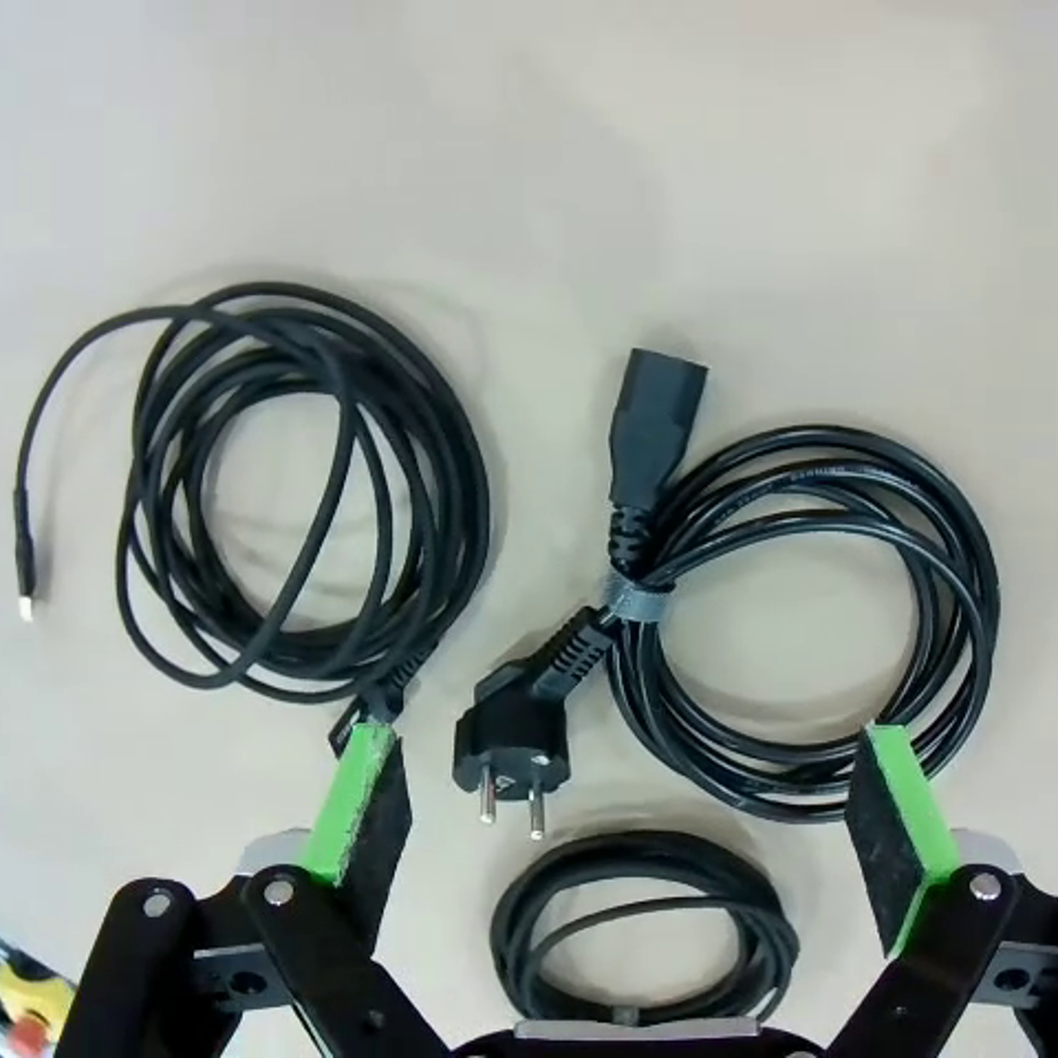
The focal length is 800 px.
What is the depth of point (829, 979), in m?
0.300
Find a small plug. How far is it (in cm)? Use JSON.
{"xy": [512, 737], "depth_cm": 23.1}
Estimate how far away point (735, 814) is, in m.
0.277
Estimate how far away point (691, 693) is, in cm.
26.5
